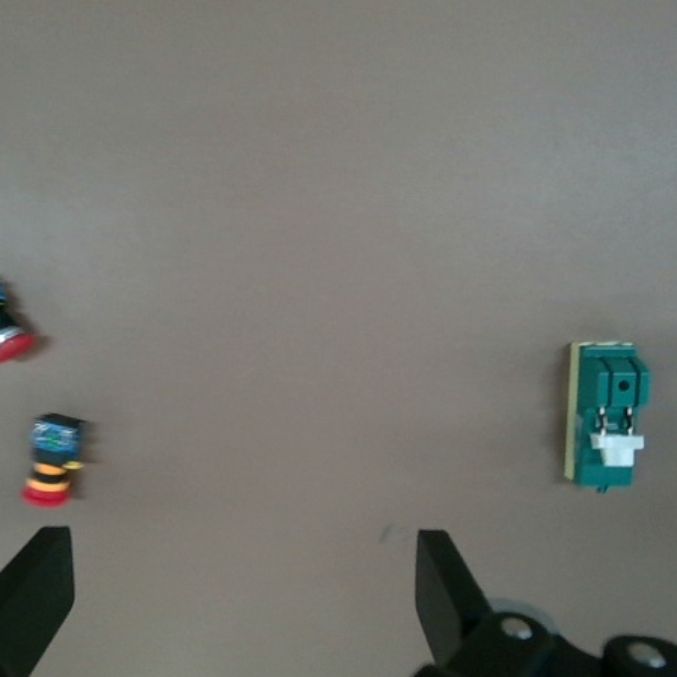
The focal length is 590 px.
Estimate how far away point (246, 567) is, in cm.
53.6
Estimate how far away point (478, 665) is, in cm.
9.4
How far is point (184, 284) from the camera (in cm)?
50.9
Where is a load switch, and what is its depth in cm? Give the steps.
Pixel: (606, 413)
Endpoints: (603, 490), (610, 343)
Size in the image = sqrt((610 - 603)**2 + (490 - 343)**2) = 147 px
Physical size ~ 12.5 cm
Distance = focal length * physical size / size in the image = 590 * 12.5 / 147 = 50.2 cm
